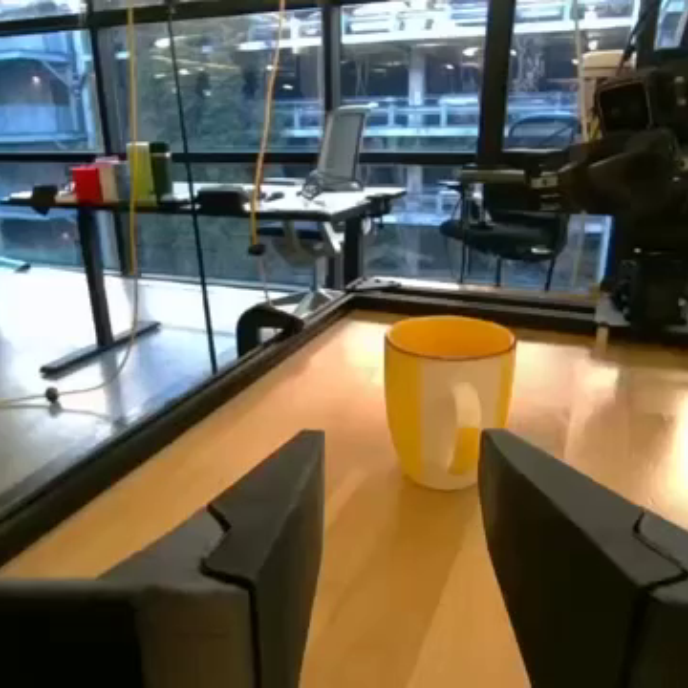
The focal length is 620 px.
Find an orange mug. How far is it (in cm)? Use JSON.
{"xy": [450, 400], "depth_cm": 38.1}
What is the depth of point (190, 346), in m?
3.145
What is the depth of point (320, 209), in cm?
212.4
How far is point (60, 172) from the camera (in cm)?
393.8
